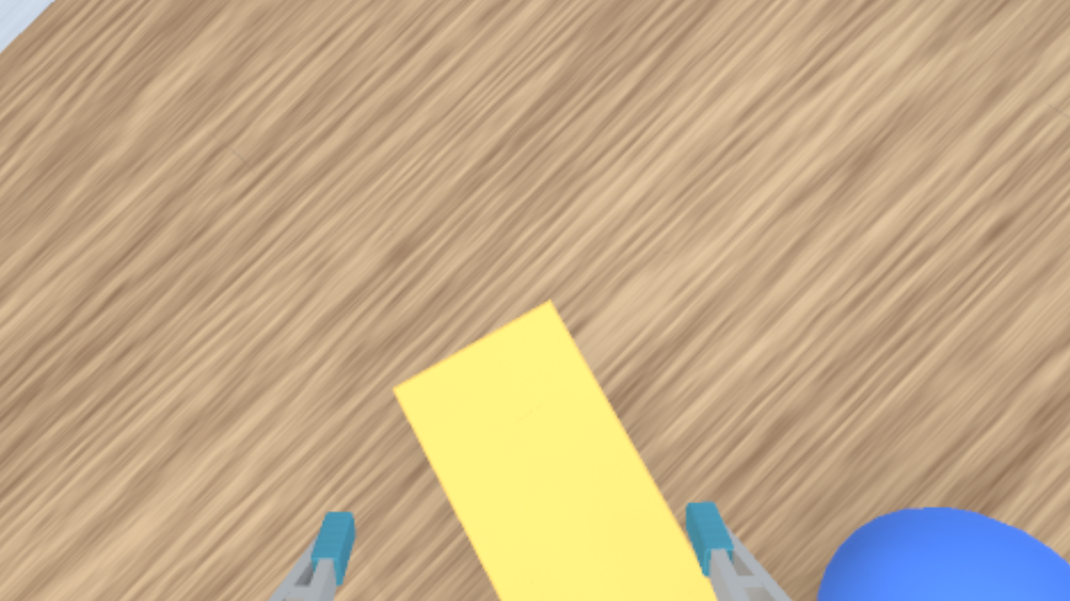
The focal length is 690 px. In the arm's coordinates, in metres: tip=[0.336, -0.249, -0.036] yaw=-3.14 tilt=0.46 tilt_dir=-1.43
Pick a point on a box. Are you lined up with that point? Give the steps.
Box: at (561, 501)
Where the gripper would land: (524, 496)
Gap right in the image: about 0.011 m
Gap up in the image: about -0.002 m
Image right, in the arm's axes = (cos(yaw), sin(yaw)) = (cos(-3.14), sin(-3.14)) = (-1.000, -0.002)
Image up, in the arm's axes = (-sin(yaw), cos(yaw)) = (0.002, -1.000)
Move = gap right * image right + gap up * image up = 0.011 * (-1.000, -0.002) + (-0.002) * (0.002, -1.000) = (-0.011, 0.002) m
Goal = tip + move = (0.336, -0.249) + (-0.011, 0.002) = (0.325, -0.247) m
Length of the move = sqrt((-0.011)^2 + 0.002^2) = 0.011 m
Lined up (within 0.02 m)? 0.011 < 0.02, so yes
